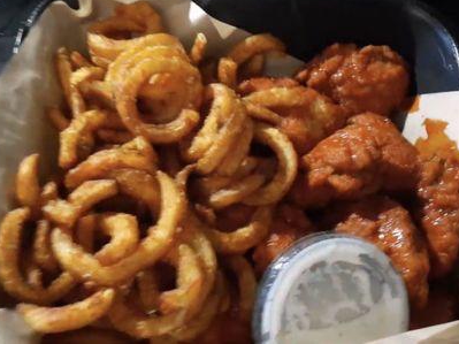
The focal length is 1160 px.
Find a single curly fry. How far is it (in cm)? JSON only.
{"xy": [143, 251], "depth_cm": 47.8}
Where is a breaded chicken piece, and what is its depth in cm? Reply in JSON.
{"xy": [357, 163], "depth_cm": 52.0}
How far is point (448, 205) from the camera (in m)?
0.519
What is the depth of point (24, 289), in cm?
47.9
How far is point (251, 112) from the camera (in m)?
0.529
